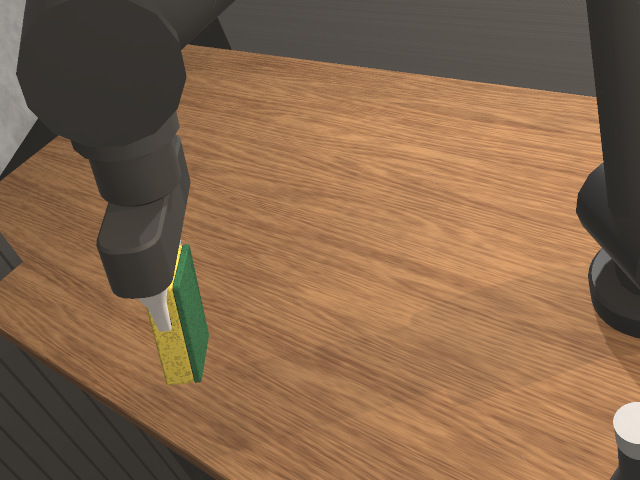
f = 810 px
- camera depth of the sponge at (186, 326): 26.0 inches
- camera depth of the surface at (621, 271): 31.4 inches
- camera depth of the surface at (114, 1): 18.6 inches
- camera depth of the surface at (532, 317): 34.0 inches
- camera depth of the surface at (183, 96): 60.1 inches
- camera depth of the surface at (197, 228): 46.9 inches
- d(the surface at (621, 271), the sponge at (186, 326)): 17.0 inches
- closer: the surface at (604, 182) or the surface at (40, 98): The surface at (40, 98)
